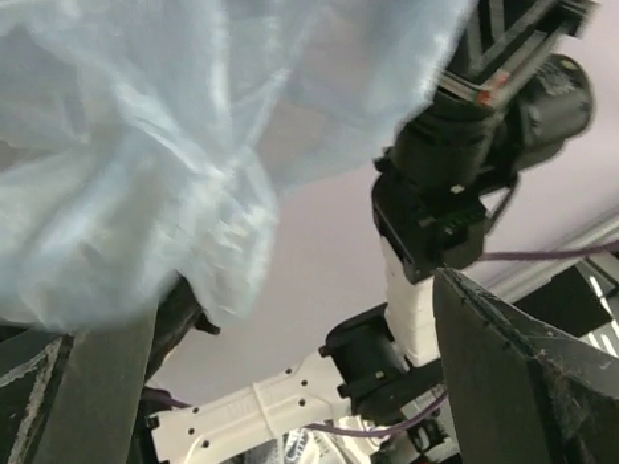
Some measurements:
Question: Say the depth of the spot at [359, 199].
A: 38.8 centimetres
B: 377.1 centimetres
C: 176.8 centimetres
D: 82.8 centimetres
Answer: D

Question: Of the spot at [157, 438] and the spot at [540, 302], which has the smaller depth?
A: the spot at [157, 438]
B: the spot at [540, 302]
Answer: A

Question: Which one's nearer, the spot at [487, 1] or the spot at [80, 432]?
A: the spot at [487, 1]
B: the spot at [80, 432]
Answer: B

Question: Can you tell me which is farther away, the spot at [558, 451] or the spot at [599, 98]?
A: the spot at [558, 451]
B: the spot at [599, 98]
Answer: B

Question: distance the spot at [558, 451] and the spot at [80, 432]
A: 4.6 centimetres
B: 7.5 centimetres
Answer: B

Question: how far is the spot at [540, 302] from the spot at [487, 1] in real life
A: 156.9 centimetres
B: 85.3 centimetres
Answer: B

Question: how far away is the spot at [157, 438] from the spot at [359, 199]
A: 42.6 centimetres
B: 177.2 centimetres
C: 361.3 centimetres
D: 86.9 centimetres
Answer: A

